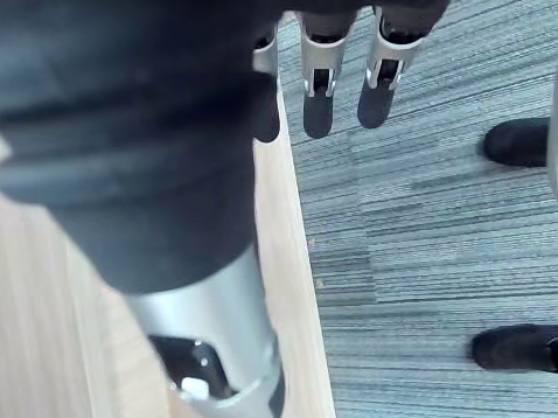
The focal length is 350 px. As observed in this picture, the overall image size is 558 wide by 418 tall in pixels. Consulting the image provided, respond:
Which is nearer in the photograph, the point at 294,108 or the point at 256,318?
the point at 256,318

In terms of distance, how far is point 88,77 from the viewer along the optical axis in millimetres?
42

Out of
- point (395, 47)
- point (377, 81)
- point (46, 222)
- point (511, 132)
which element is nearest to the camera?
point (395, 47)

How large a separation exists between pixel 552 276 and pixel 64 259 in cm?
60.7

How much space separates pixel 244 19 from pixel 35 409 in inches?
14.79

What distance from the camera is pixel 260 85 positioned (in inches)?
2.17

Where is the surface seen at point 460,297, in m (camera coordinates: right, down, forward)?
(0.286, 0.140, 0.559)

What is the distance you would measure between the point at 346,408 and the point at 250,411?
0.675 m

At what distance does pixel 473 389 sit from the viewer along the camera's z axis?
0.555 meters

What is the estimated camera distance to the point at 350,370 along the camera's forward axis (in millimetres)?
641

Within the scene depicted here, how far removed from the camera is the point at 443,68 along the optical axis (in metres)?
0.559

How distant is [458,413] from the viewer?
565 mm

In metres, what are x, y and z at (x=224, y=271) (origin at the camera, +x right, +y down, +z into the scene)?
(-0.009, 0.011, 0.060)

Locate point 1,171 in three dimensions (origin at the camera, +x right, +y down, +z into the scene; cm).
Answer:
(-4.0, -0.5, 5.1)

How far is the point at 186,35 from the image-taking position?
1.68 inches

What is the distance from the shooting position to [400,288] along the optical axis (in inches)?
23.56

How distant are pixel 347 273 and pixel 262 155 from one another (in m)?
0.264

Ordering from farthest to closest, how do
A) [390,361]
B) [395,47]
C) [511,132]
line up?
[390,361] → [511,132] → [395,47]

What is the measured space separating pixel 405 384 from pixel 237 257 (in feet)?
2.140

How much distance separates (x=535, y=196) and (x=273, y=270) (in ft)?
1.371

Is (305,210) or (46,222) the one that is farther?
(305,210)

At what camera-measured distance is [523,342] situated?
51.0 cm

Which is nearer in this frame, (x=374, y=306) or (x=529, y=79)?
(x=529, y=79)
